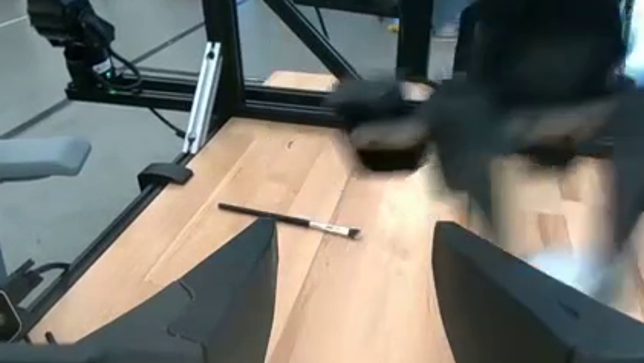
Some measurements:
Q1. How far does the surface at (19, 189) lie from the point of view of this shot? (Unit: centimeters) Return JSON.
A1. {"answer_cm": 206.0}

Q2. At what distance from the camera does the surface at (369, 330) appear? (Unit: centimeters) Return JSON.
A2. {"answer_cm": 39.1}

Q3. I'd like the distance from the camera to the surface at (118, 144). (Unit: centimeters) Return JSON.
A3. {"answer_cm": 235.8}

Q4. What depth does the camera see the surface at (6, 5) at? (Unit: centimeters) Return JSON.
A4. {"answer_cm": 437.5}

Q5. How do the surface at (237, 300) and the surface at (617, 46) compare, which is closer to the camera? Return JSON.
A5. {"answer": "surface at (237, 300)"}

